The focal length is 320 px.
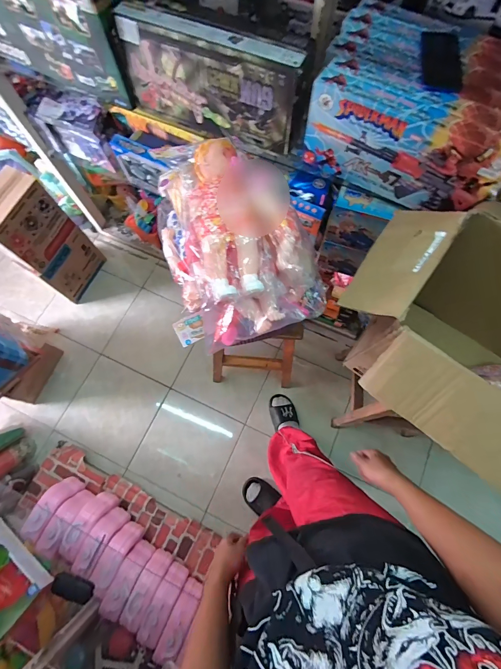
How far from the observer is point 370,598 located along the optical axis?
320 millimetres

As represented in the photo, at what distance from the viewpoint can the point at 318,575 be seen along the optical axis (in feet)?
1.231

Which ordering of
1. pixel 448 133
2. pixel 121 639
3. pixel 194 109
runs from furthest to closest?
pixel 121 639
pixel 194 109
pixel 448 133

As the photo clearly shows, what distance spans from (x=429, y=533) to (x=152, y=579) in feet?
3.163

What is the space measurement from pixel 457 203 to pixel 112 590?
1.491m

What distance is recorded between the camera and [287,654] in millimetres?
319

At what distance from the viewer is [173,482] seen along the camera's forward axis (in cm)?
136.3

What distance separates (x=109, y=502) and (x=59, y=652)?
1.332 feet

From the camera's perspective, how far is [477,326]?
827 millimetres

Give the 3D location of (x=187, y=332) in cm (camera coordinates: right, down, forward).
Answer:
(-12.7, -0.4, 64.0)

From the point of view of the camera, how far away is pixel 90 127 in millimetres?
1027

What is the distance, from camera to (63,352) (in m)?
1.515

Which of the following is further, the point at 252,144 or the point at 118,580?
the point at 118,580

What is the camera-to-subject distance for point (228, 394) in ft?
4.842

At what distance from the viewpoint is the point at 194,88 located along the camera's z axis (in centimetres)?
74.3

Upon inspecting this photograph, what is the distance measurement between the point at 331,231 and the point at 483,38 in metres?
0.475

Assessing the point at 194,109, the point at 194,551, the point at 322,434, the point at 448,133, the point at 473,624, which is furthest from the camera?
the point at 322,434

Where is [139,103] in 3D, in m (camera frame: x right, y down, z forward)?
(-0.291, -0.607, 0.835)

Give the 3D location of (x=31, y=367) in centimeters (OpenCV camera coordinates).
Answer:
(-92.3, 14.0, 133.8)

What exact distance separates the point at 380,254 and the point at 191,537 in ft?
4.087

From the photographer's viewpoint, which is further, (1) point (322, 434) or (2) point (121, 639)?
(1) point (322, 434)

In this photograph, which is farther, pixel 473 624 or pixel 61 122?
pixel 61 122

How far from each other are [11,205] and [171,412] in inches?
39.47
